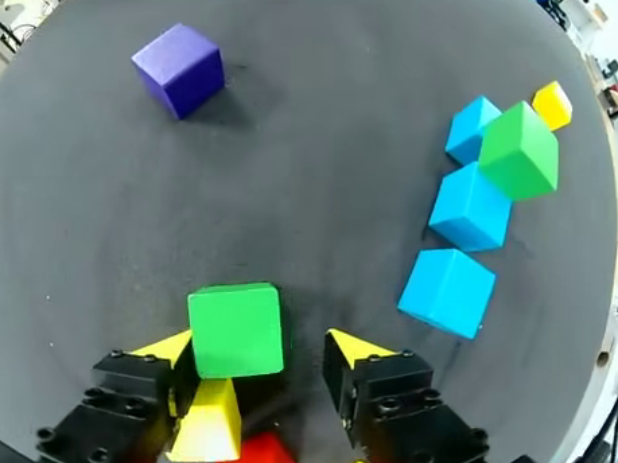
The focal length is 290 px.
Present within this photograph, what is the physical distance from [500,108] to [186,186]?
0.21 meters

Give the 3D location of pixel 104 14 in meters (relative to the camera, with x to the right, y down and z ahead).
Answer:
(-0.138, -0.159, 0.116)

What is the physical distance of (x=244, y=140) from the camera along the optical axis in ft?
0.40

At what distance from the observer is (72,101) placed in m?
0.11

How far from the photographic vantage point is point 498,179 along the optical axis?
0.352 ft

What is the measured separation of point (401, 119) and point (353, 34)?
6.4cm

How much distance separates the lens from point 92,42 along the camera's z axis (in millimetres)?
113

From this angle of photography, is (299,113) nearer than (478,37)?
Yes

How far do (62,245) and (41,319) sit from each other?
44mm

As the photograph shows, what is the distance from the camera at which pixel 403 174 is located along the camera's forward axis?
13.5cm

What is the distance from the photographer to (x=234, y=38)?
0.13 m

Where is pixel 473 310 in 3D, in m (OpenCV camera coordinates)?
(0.070, 0.032, 0.102)

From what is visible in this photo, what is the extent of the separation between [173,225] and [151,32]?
0.12 m

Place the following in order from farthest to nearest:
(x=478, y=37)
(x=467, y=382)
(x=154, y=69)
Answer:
(x=478, y=37)
(x=467, y=382)
(x=154, y=69)

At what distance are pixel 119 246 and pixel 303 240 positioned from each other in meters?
0.08

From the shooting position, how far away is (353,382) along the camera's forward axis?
0.07 meters

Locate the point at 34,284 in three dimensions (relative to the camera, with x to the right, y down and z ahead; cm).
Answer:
(-14.1, 2.9, 9.4)

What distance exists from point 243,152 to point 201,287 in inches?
2.45

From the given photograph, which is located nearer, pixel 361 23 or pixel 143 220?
pixel 143 220

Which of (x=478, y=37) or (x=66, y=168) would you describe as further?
(x=478, y=37)

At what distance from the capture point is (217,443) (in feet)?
0.25

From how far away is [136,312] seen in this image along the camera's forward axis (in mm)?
105

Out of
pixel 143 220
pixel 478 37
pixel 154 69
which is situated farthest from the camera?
pixel 478 37
